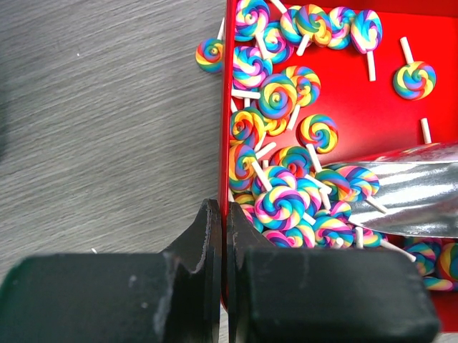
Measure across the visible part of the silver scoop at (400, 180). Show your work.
Actual span ≈ 4.8 cm
Edges: (400, 151), (400, 234)
Span in pixels = 234 - 151 = 83 px
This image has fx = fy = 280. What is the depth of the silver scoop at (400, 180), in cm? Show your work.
Distance = focal length * actual span / span in pixels = 280 * 4.8 / 83 = 16.2 cm
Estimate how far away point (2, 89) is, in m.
0.204
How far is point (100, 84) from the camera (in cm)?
20.4
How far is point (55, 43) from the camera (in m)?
0.206
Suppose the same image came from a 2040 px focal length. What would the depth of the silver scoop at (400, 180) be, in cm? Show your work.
Distance = focal length * actual span / span in pixels = 2040 * 4.8 / 83 = 118.0 cm
